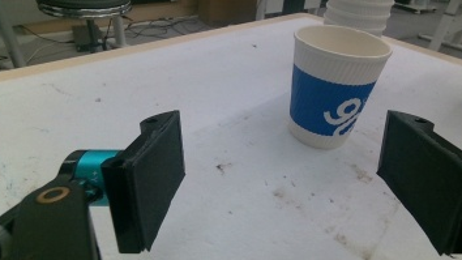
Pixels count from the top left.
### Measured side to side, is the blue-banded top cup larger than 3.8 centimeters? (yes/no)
yes

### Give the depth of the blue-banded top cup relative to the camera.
about 20.3 centimeters

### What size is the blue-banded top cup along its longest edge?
about 10.7 centimeters

